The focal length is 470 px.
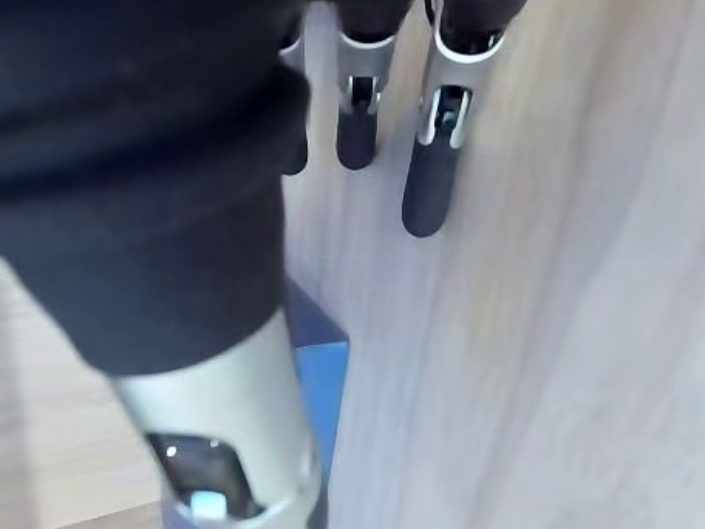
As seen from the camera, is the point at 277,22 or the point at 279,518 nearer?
the point at 277,22

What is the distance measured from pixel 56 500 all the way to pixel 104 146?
1.555 feet

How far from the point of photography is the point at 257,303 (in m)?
0.061

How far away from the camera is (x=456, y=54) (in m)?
0.109

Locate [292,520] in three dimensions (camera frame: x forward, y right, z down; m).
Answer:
(0.077, -0.010, 0.043)

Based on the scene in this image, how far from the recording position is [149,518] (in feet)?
1.383

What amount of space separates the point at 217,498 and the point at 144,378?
0.96 inches

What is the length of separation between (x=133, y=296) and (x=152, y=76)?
24 millimetres

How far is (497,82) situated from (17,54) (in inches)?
4.23

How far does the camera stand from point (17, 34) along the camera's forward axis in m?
0.038

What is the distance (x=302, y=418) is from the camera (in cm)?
7.6

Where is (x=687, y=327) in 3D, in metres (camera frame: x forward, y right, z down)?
(0.091, 0.061, 0.011)

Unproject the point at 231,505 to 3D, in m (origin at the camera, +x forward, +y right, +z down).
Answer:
(0.070, -0.019, 0.037)

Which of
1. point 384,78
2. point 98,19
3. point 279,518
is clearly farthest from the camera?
point 384,78

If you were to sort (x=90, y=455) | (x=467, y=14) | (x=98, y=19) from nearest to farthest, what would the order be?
(x=98, y=19) < (x=467, y=14) < (x=90, y=455)

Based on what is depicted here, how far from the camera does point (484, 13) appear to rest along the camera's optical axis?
93 millimetres

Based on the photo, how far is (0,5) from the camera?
0.120ft

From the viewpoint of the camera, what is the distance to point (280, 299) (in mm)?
66

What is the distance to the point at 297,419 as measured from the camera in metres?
0.074

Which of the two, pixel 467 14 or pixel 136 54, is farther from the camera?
pixel 467 14

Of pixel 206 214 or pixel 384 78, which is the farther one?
pixel 384 78

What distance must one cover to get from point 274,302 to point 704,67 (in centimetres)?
8.1

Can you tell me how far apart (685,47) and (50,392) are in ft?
1.389
